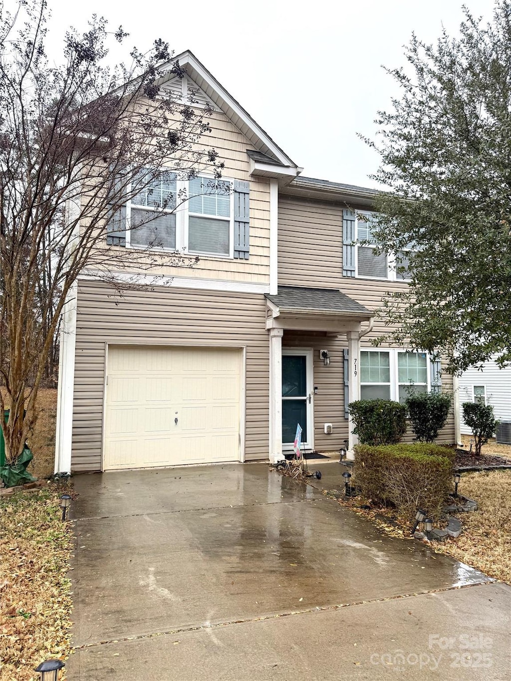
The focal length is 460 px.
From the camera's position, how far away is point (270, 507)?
5953 mm

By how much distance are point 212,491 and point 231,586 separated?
2984 mm

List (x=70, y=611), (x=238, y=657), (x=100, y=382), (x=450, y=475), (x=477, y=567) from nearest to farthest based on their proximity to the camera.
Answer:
(x=238, y=657) → (x=70, y=611) → (x=477, y=567) → (x=450, y=475) → (x=100, y=382)

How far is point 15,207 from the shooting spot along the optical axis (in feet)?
21.6

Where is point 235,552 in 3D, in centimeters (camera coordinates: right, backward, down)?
(-19, -445, 203)

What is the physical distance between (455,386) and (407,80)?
6887 mm

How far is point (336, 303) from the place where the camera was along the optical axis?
9.26 m

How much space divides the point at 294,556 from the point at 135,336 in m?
4.80

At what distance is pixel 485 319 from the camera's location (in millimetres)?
5141

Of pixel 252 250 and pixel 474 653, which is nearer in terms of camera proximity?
pixel 474 653

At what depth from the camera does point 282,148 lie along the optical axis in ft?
29.5

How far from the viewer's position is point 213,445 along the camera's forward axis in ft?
28.2

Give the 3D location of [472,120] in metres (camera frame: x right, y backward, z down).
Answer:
(2.76, -5.93, -2.80)

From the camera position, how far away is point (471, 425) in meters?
10.4

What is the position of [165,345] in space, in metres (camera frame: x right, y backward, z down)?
(-1.58, -8.17, 0.09)

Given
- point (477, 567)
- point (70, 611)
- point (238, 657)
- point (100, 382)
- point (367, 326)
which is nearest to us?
point (238, 657)

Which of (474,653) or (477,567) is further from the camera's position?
(477,567)

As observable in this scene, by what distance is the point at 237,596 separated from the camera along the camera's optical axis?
356 cm

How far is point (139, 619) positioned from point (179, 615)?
27 cm

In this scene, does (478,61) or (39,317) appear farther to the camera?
(39,317)

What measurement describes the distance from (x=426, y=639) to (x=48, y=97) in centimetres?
749

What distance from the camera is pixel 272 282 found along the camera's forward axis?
9.09 metres

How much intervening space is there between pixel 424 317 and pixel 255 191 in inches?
177
